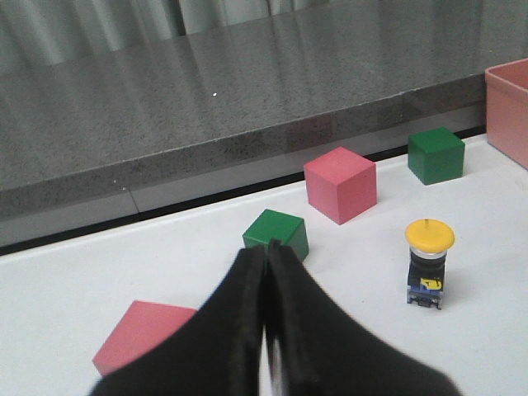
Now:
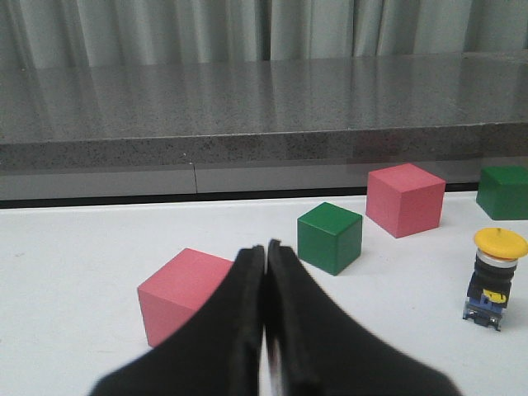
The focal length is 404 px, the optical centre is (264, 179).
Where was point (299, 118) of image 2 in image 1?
[226, 116]
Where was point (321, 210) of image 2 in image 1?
[264, 220]
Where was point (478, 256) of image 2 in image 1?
[412, 251]
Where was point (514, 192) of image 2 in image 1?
[439, 158]
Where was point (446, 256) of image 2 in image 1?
[387, 236]
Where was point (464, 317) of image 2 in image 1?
[409, 301]
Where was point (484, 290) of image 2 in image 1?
[422, 279]
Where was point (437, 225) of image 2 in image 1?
[375, 202]
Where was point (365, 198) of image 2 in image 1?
[305, 186]
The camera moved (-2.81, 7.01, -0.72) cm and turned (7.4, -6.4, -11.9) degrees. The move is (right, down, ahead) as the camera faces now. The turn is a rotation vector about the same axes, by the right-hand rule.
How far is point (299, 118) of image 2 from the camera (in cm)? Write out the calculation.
Same point in image 1: (226, 116)
Lens distortion: small
Corrected for the turn = (226, 116) rotated by (-7.4, 6.4, 11.9) degrees = (279, 167)
Parallax in y = 167 - 118 = 49 px
Pixels from centre = 167 - 179 = -12 px
Depth = (focal length * move down - pixels from centre * move ahead) / parallax = (404 * 7.01 - (-12) * (-0.72)) / 49 = (2832.04 - 8.64) / 49 = 2823.4 / 49 = 57.6 cm
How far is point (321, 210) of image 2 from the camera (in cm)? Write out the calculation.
Same point in image 1: (264, 220)
Lens distortion: small
Corrected for the turn = (264, 220) rotated by (-7.4, 6.4, 11.9) degrees = (295, 278)
Parallax in y = 278 - 210 = 68 px
Pixels from centre = 278 - 179 = 99 px
Depth = (focal length * move down - pixels from centre * move ahead) / parallax = (404 * 7.01 - 99 * (-0.72)) / 68 = (2832.04 - (-71.28)) / 68 = 2903.32 / 68 = 42.7 cm
